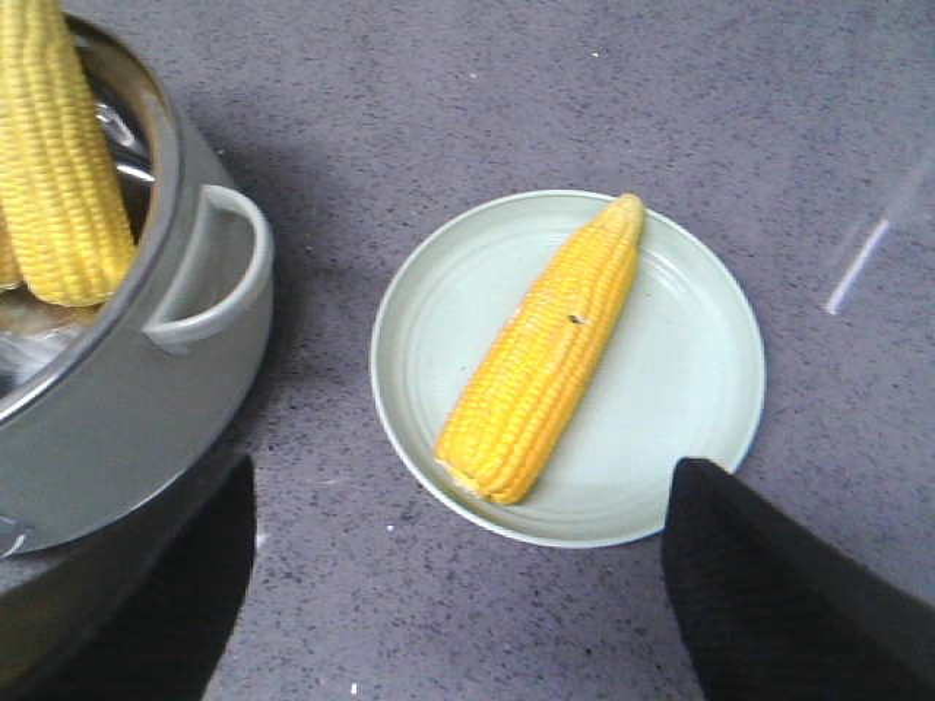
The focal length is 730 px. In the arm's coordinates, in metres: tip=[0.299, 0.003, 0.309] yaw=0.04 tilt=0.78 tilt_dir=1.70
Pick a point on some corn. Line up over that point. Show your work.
Corn: at (512, 415)
Spot straight below the gripper: (501, 596)
Error right in the picture ≈ 0.007 m
Error up in the picture ≈ 0.074 m
Picture right, in the arm's axes = (cos(yaw), sin(yaw)) = (cos(0.04), sin(0.04)) = (0.999, 0.040)
Picture up, in the arm's axes = (-sin(yaw), cos(yaw)) = (-0.040, 0.999)
Move = error right · picture right + error up · picture up = 0.007 · (0.999, 0.040) + 0.074 · (-0.040, 0.999) = (0.004, 0.074) m
Target = tip + move = (0.299, 0.003) + (0.004, 0.074) = (0.303, 0.077) m
Distance to move = √(0.004² + 0.074²) = 0.074 m
Lined up to begin with (within 0.02 m)? 0.074 ≥ 0.02, so no
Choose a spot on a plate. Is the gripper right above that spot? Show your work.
Plate: at (677, 387)
Spot straight below the gripper: (501, 596)
Error right in the picture ≈ 0.090 m
Error up in the picture ≈ 0.099 m
Picture right, in the arm's axes = (cos(yaw), sin(yaw)) = (cos(0.04), sin(0.04)) = (0.999, 0.040)
Picture up, in the arm's axes = (-sin(yaw), cos(yaw)) = (-0.040, 0.999)
Move = error right · picture right + error up · picture up = 0.090 · (0.999, 0.040) + 0.099 · (-0.040, 0.999) = (0.086, 0.103) m
Target = tip + move = (0.299, 0.003) + (0.086, 0.103) = (0.385, 0.106) m
Distance to move = √(0.086² + 0.103²) = 0.134 m
Lined up (within 0.02 m)? 0.134 ≥ 0.02, so no
